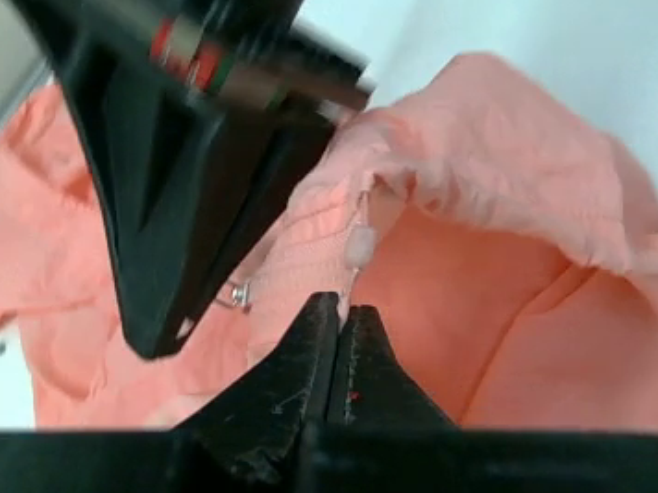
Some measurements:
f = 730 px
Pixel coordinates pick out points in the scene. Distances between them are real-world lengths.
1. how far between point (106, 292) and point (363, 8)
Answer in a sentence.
I'd say 0.299 metres.
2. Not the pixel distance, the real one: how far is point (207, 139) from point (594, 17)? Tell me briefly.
Around 0.404 metres.
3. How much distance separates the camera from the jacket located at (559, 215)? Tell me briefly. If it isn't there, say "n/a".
Roughly 0.279 metres.
